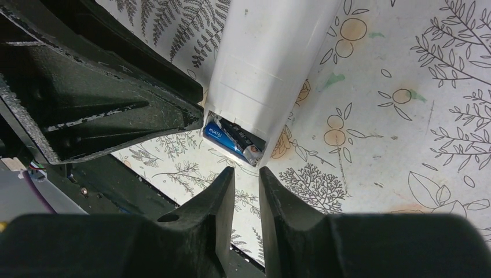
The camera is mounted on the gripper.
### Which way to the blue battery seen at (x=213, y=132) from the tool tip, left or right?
left

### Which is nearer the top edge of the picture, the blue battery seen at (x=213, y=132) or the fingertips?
the blue battery seen at (x=213, y=132)

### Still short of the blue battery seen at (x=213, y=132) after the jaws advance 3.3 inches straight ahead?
nope

